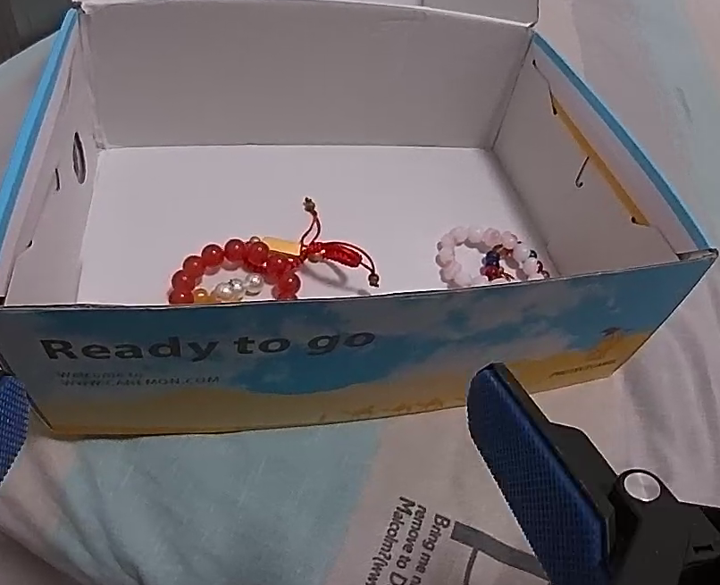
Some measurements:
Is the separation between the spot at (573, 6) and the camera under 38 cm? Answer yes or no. No.
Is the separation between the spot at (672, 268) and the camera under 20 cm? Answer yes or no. No.
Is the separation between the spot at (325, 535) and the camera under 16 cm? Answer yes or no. No.
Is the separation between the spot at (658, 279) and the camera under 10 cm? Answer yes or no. No.
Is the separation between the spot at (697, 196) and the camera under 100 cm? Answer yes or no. Yes.
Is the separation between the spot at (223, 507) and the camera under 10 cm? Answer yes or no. No.
